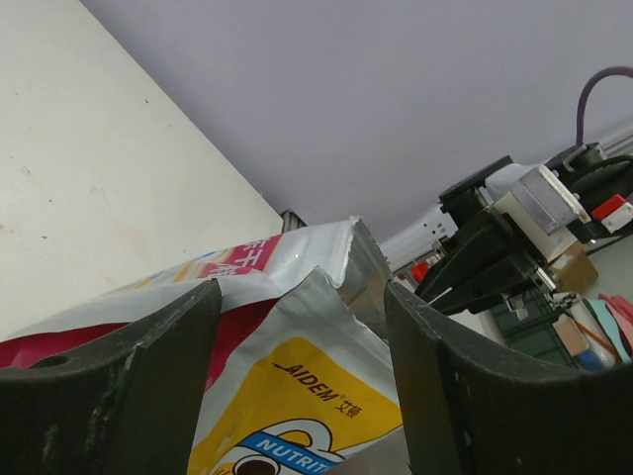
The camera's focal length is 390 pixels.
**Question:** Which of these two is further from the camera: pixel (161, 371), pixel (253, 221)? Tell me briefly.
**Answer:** Pixel (253, 221) lies farther out.

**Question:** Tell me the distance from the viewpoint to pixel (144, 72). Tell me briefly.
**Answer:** Somewhere near 724 mm.

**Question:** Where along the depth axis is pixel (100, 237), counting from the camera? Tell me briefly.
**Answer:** Its depth is about 460 mm.

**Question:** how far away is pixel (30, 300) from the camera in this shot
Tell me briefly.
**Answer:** Depth: 359 mm.

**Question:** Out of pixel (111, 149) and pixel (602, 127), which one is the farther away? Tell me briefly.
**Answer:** Pixel (602, 127) is further.

